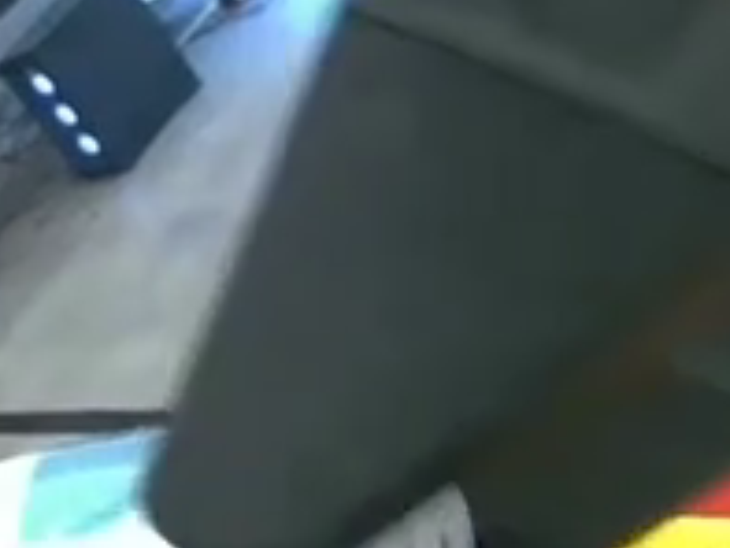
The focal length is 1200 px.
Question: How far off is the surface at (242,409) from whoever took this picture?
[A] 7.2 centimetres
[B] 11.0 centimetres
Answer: A

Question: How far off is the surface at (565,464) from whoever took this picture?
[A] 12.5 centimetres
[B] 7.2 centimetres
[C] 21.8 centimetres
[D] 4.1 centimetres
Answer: A

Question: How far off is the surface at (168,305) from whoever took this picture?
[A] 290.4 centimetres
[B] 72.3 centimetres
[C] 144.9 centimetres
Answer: A

